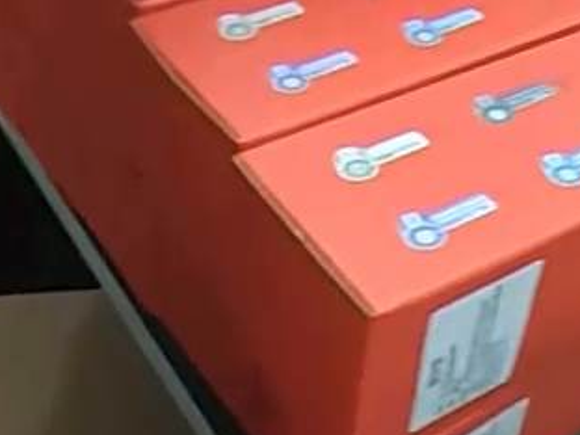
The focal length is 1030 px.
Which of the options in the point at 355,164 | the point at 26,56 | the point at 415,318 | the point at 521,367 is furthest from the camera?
the point at 26,56

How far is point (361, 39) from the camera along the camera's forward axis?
0.35 metres

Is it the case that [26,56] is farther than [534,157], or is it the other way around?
[26,56]

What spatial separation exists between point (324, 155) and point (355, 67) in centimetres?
4.1

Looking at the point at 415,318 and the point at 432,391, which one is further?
the point at 432,391

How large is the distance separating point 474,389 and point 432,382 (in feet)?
0.08

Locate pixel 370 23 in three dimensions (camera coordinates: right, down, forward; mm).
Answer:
(28, -67, 356)

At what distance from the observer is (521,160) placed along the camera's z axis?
1.026 ft

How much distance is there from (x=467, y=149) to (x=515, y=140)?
0.02 m

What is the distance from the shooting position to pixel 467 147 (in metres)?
0.32

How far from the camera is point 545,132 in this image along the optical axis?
1.062ft

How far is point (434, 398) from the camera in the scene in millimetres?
318

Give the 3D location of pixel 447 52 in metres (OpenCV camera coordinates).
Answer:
(0.053, -0.056, 0.349)

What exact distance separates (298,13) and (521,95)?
8.1 centimetres

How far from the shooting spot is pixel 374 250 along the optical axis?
11.15 inches

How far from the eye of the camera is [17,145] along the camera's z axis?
55.4cm

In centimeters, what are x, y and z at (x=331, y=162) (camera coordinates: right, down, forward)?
(1.3, -1.6, 30.9)

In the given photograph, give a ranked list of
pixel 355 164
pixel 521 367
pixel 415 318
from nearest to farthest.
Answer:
pixel 415 318
pixel 355 164
pixel 521 367

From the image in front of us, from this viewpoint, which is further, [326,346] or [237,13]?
[237,13]

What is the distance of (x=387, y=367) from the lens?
0.950 feet

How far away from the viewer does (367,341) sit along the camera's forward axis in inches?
10.87

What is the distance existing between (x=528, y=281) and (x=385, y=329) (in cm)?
5.3

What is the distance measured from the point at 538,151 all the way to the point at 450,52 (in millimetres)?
53
